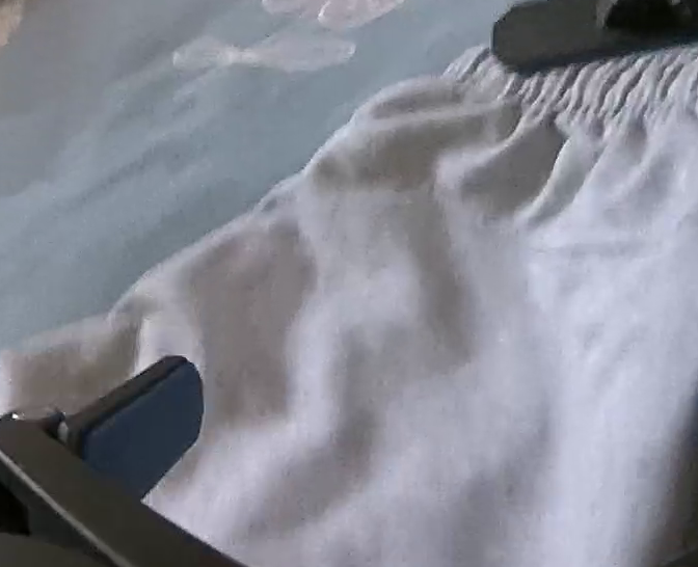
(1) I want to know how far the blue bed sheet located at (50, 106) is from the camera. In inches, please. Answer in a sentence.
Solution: In camera coordinates, the blue bed sheet located at (50, 106) has a depth of 17.5 inches.
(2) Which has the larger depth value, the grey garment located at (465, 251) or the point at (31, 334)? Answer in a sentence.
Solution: Of the grey garment located at (465, 251) and the point at (31, 334), the one farther from the camera is the point at (31, 334).
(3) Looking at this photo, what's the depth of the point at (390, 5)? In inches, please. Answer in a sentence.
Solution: The point at (390, 5) appears at a camera distance of 16.6 inches.
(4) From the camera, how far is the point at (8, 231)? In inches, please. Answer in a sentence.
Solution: The point at (8, 231) appears at a camera distance of 14.1 inches.
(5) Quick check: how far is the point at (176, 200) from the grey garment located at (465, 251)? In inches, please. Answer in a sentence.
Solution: The Euclidean distance from the point at (176, 200) to the grey garment located at (465, 251) measures 5.6 inches.
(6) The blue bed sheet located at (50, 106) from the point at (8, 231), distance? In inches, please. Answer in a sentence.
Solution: The distance separating the blue bed sheet located at (50, 106) and the point at (8, 231) is roughly 4.8 inches.
